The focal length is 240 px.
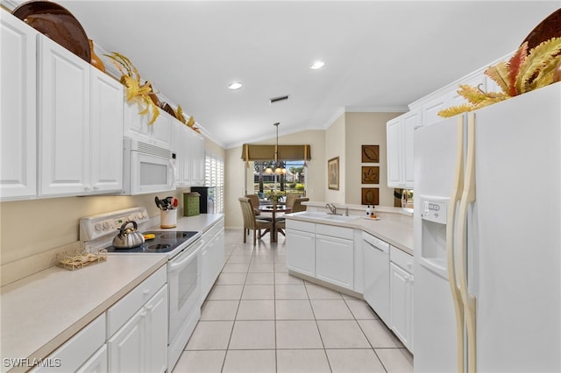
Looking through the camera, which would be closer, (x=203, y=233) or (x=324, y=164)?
(x=203, y=233)

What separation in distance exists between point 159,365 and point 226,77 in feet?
9.20

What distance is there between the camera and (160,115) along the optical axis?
2.37m

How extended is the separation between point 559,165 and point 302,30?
2.08 m

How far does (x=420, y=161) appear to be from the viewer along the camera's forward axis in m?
1.42

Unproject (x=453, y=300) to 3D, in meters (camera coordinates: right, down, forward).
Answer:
(0.81, 0.53, 1.11)

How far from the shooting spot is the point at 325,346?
2037 millimetres

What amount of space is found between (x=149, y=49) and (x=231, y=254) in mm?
3629

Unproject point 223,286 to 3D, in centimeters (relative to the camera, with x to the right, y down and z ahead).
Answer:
(-76, 134, 320)

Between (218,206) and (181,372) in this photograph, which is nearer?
(181,372)

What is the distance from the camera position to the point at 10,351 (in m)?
0.76

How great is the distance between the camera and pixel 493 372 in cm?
95

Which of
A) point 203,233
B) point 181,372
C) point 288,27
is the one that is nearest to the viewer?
point 181,372

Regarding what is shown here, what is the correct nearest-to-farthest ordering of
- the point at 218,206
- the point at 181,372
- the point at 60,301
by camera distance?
1. the point at 60,301
2. the point at 181,372
3. the point at 218,206

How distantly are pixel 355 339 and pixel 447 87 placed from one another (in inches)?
102

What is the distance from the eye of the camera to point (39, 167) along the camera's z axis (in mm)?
1112

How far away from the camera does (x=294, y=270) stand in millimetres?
3510

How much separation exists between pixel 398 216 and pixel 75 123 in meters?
3.31

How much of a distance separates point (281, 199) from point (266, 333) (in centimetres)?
481

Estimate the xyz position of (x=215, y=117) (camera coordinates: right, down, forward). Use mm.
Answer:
(-1189, -1253, 4344)

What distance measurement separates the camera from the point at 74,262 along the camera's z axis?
1470 mm

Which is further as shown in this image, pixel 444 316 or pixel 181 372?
pixel 181 372

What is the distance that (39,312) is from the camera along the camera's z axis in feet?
3.22
